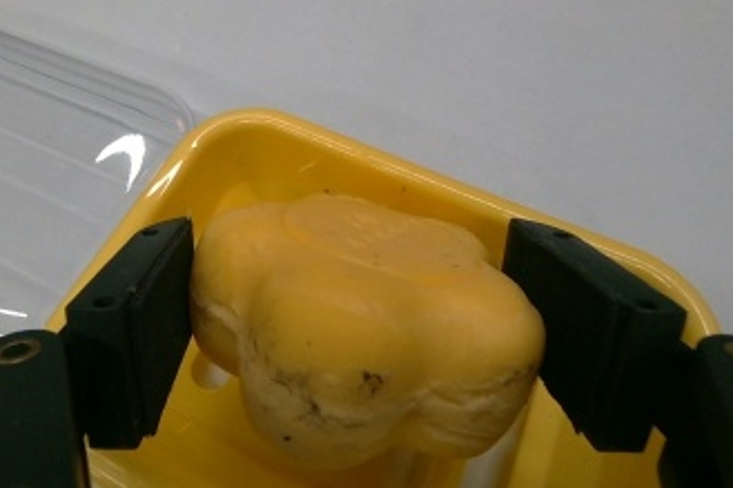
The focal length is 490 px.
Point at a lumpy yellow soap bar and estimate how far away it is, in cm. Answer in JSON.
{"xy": [375, 333], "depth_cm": 6.7}
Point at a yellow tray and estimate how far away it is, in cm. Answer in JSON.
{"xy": [257, 157], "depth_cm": 13.0}
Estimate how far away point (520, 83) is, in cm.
17.5
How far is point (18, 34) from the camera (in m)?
0.190
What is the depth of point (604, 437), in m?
0.070
